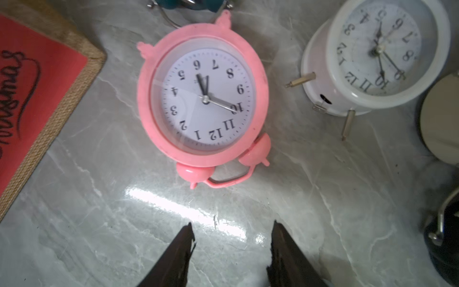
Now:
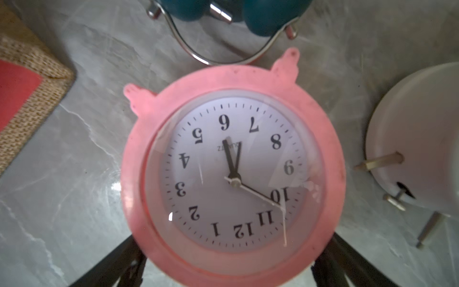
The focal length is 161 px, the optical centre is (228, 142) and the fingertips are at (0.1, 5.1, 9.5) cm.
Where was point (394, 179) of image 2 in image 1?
[318, 92]
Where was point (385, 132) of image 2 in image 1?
[306, 63]
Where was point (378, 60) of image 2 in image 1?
[302, 20]
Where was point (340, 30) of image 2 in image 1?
[273, 4]
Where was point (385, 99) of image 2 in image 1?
[307, 43]
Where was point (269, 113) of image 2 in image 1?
[223, 56]
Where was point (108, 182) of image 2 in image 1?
[129, 123]
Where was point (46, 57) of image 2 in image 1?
[90, 45]
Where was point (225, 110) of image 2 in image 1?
[196, 57]
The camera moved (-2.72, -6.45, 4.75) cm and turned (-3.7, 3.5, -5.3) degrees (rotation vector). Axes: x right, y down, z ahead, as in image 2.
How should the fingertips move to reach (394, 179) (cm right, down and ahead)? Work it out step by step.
In image 1: (318, 92)
Lens distortion: small, but non-square pixels can throw off triangulation
Estimated depth ≈ 9.9 cm
Right of the camera ≈ 10.3 cm
Down from the camera ≈ 2.1 cm
Offset = (right, down, depth) − fingertips = (10.3, 2.1, 9.9) − (0.1, 5.1, 9.5) = (10.2, -3.0, 0.4) cm
Would the fingertips close on that exact spot? no
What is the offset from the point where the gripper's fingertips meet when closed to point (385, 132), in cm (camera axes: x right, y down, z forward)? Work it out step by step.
In image 1: (306, 63)
Lens distortion: small
Without the rotation = (306, 63) rotated by (3.7, -3.5, 5.3) degrees = (304, 59)
Parallax in x = 304 − 385 = -81 px
Pixels from centre = 304 − 228 = 76 px
Depth = (focal length × move right − pixels from centre × move ahead) ÷ parallax = (161 × (-2.72) − 76 × 4.75) ÷ (-81) = (-437.92 − 361) ÷ (-81) = -798.92 ÷ (-81) = 9.9 cm
Right of the camera = (x − centre x) × depth ÷ focal length = (385 − 228) × 9.9 ÷ 161 = 9.7 cm
Down from the camera = (y − centre y) × depth ÷ focal length = (132 − 142) × 9.9 ÷ 161 = -0.6 cm
Offset = (right, down, depth) − fingertips = (9.7, -0.6, 9.9) − (0.1, 5.1, 9.5) = (9.6, -5.7, 0.4) cm
Would the fingertips close on that exact spot? no
